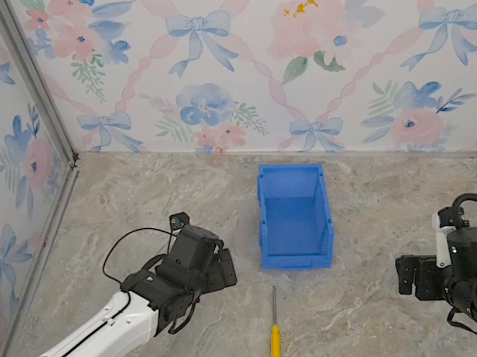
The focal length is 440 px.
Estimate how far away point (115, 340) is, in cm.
51.3
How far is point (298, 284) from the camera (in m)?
0.983
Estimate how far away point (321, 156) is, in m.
1.228
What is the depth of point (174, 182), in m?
1.164
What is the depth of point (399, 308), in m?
0.946
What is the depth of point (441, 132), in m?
1.208
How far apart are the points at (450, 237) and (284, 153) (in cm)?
69.1
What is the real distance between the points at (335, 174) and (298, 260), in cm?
32.6
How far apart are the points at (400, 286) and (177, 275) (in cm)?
35.6
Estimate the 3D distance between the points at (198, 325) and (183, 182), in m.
0.399
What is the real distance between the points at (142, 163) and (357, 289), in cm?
65.5
